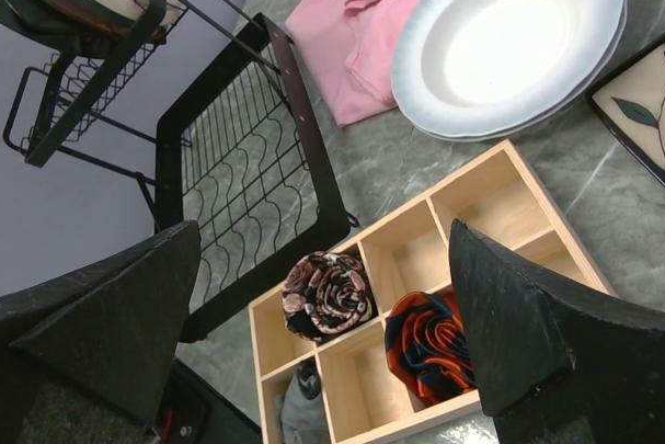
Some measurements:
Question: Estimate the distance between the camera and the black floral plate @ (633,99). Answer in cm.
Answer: 32.2 cm

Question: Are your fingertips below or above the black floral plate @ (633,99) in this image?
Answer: Below

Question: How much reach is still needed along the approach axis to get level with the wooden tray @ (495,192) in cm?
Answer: 15.1 cm

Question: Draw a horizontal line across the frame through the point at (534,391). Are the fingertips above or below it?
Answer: Above

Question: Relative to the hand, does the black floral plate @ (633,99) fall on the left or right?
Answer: Right

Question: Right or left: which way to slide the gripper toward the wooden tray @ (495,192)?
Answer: Right

